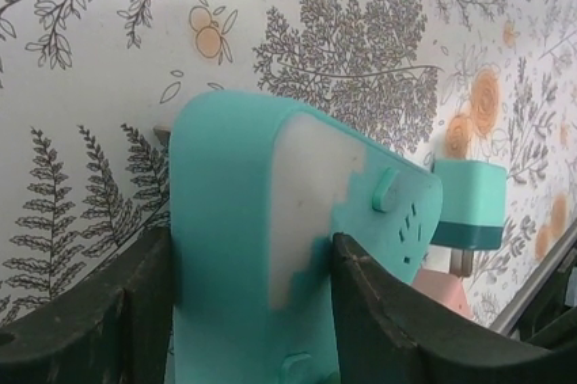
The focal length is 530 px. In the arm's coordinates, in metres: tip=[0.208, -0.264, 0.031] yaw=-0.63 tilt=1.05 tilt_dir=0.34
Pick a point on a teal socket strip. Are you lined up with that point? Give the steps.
Teal socket strip: pixel (235, 295)
Spot straight below the gripper: (249, 241)
Error right in the picture ~ -0.017 m
Error up in the picture ~ -0.010 m
Picture right, in the arm's axes = (cos(yaw), sin(yaw)) = (cos(-0.63), sin(-0.63)) = (0.808, -0.589)
Picture up, in the arm's axes = (-sin(yaw), cos(yaw)) = (0.589, 0.808)
Move = error right * picture right + error up * picture up = -0.017 * (0.808, -0.589) + (-0.010) * (0.589, 0.808) = (-0.020, 0.002) m
New position = tip + move = (0.208, -0.264) + (-0.020, 0.002) = (0.188, -0.262) m
Distance to move = sqrt((-0.020)**2 + 0.002**2) = 0.02010 m
Lined up (within 0.02 m)? 0.02010 >= 0.02, so no
